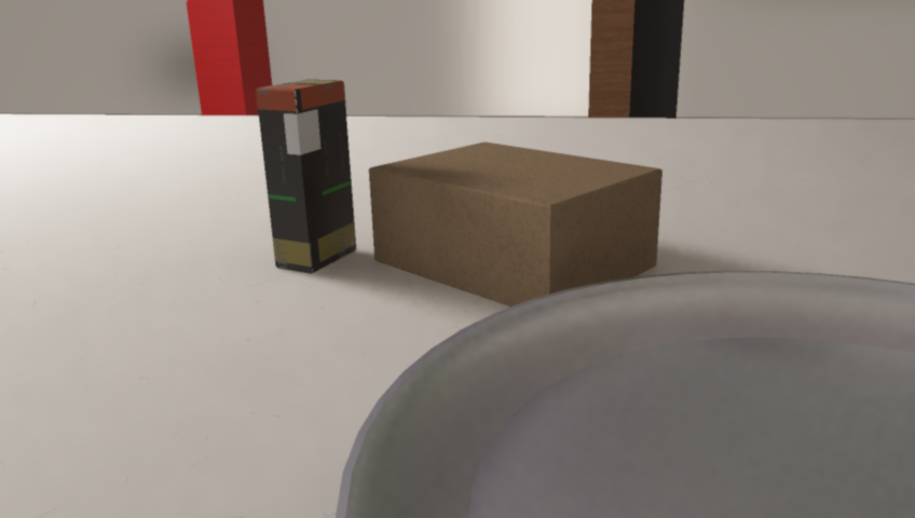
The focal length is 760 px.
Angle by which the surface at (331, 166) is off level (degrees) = 90 degrees
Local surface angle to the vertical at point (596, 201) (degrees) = 0 degrees
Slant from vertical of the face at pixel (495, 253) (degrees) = 0 degrees
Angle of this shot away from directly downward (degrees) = 71 degrees
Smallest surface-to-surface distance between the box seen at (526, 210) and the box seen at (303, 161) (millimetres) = 16 millimeters
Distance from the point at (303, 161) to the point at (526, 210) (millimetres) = 104 millimeters
